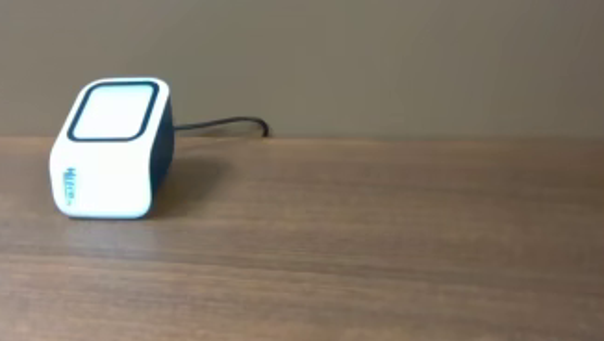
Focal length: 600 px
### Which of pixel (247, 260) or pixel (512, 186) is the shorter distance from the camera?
pixel (247, 260)

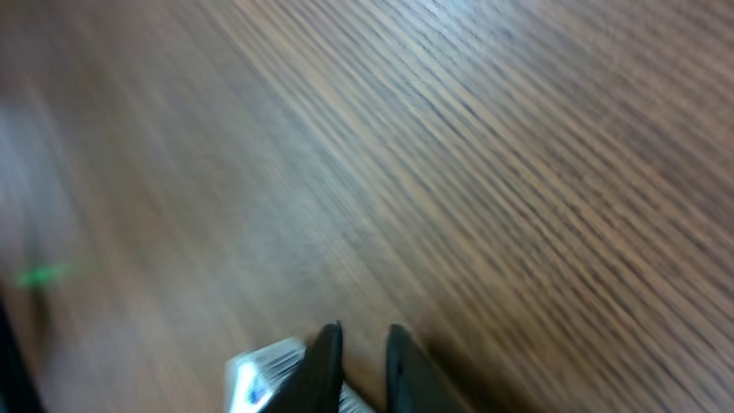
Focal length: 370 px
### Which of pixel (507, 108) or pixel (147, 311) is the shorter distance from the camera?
pixel (507, 108)

